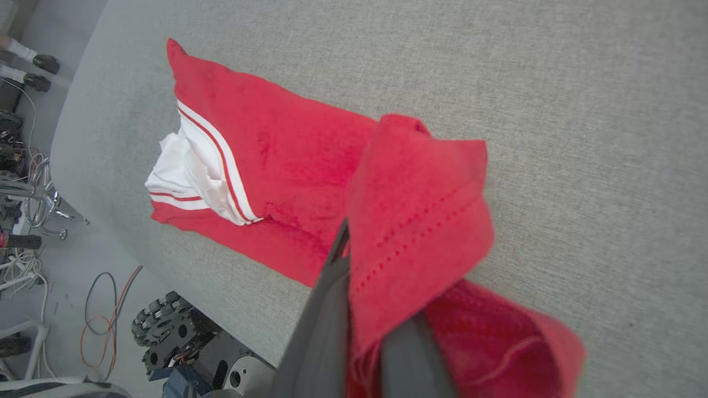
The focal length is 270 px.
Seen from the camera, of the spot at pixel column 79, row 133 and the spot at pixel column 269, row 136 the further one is the spot at pixel column 79, row 133.
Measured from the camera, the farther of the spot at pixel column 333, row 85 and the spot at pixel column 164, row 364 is the spot at pixel column 164, row 364.
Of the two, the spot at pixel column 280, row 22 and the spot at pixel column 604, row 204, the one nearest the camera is the spot at pixel column 604, row 204.
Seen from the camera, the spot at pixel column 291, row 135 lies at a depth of 21.2 cm.
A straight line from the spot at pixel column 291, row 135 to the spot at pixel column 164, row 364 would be 59.7 cm long.
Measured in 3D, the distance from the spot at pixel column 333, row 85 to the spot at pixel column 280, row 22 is 10.0 cm.
